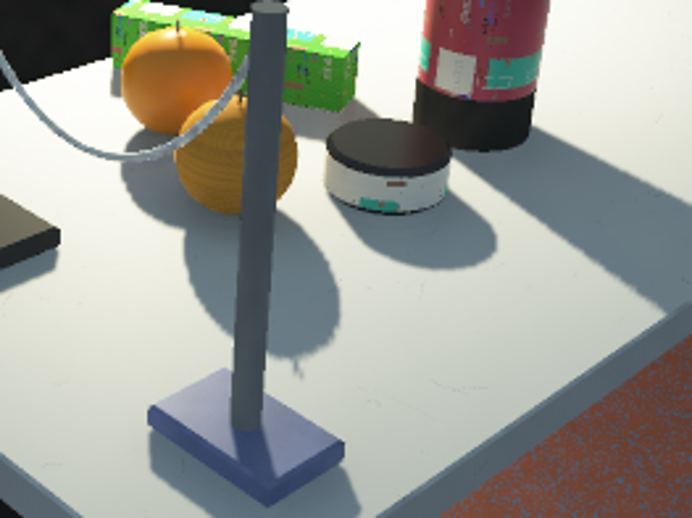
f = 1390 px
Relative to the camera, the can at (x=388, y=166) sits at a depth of 91 cm.
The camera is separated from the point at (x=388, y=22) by 123 cm.
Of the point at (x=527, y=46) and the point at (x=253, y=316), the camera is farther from the point at (x=527, y=46).
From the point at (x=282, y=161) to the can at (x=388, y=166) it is 7 cm.
